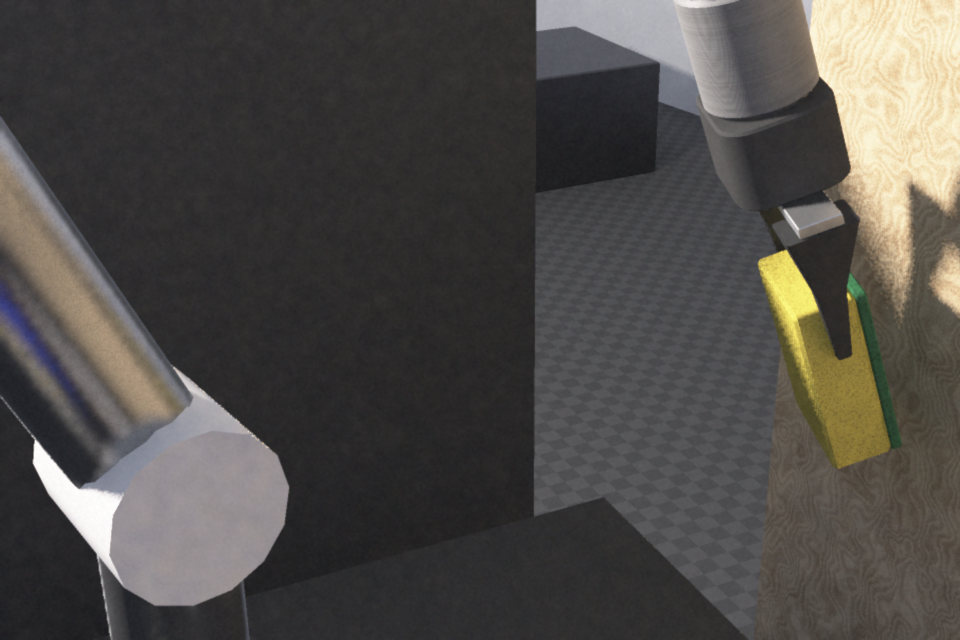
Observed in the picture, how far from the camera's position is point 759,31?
601 mm

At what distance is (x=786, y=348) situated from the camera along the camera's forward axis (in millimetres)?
735

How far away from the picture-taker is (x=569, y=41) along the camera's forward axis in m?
3.59

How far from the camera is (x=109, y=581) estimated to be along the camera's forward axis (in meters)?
0.50

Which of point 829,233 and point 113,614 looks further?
point 829,233

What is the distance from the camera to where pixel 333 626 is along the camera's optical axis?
71.8 centimetres

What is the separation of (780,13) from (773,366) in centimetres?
197.9

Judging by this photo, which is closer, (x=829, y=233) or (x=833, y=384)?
(x=829, y=233)

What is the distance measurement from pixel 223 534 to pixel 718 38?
1.019 ft

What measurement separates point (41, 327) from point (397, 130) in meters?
0.40

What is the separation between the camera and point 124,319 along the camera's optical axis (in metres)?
0.45

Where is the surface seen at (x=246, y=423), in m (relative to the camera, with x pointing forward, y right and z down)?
(0.833, -0.144, 0.064)

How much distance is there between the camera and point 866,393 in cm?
69.8

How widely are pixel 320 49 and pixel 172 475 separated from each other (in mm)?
364

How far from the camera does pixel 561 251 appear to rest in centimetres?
304.0

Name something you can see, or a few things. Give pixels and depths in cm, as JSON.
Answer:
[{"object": "sponge", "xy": [827, 381], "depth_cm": 69.2}]

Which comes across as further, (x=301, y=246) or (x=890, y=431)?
(x=301, y=246)

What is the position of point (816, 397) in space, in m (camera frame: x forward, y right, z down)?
(0.697, 0.174, 0.040)
